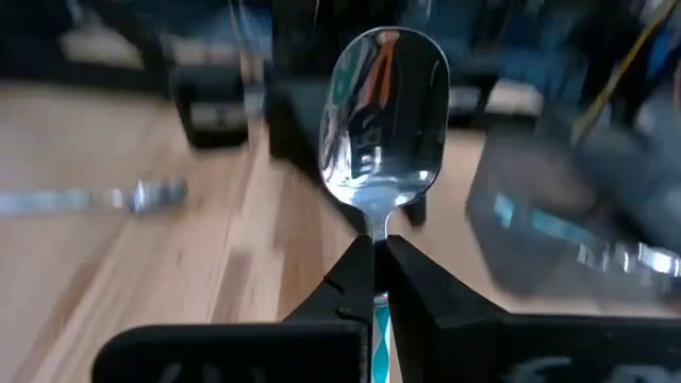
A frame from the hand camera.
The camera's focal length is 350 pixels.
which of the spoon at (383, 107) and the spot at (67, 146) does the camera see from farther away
spot at (67, 146)

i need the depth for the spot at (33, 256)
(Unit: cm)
24.9

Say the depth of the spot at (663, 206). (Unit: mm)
335

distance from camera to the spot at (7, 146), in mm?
330

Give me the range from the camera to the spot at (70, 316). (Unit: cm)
22.2

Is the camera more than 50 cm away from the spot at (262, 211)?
no

